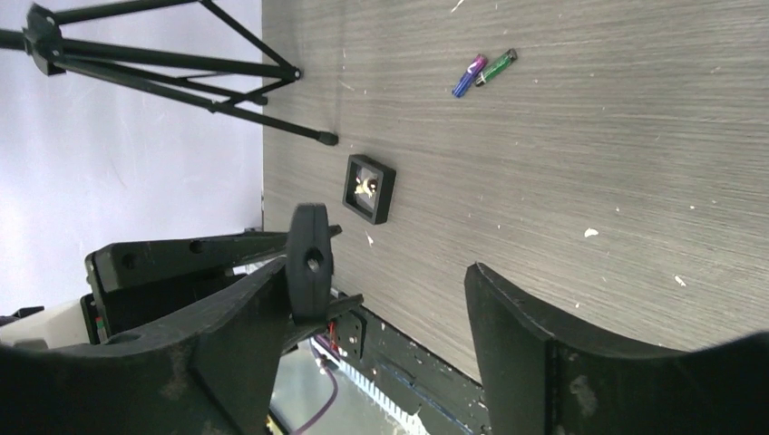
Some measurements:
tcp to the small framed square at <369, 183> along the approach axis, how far Approximately 255 millimetres.
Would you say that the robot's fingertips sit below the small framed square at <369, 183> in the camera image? Yes.
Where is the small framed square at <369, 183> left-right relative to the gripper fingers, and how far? 19 millimetres to the left.
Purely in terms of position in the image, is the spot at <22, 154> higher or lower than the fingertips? Higher.
